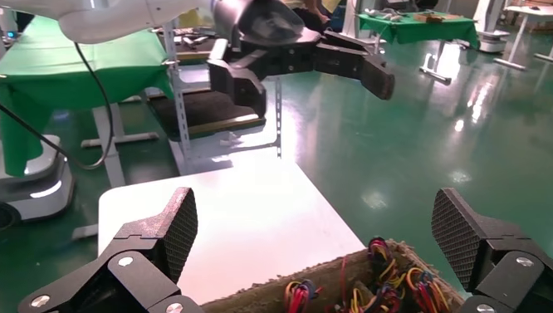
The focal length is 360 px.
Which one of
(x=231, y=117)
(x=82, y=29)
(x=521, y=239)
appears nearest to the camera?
(x=521, y=239)

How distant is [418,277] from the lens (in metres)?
0.391

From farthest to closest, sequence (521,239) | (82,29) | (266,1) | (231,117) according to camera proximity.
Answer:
(231,117) > (82,29) > (266,1) > (521,239)

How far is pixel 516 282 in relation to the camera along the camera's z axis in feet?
0.271

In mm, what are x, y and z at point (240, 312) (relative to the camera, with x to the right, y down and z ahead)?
(-39, 171, 388)

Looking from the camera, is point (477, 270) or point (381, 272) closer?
point (477, 270)

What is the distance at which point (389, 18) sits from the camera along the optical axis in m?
3.270

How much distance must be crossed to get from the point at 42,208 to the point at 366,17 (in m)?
3.052

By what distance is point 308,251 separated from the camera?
821mm

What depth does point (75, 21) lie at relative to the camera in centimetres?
52.9

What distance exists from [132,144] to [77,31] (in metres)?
1.895

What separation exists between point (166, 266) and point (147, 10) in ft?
1.680

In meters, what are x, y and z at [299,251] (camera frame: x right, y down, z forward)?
(0.053, 0.218, 0.821)

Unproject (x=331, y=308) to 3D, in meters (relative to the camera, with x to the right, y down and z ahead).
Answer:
(0.065, 0.180, 0.416)

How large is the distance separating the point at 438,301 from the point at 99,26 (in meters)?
0.574

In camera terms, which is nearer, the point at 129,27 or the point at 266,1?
the point at 266,1

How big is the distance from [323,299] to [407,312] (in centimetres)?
9.7

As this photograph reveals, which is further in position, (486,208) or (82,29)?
(486,208)

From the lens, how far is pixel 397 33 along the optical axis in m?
3.164

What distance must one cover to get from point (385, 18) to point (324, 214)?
287.0 centimetres

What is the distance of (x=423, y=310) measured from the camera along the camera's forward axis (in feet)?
1.241

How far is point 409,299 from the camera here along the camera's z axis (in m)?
0.403

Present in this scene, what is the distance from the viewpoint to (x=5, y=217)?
152.5 cm
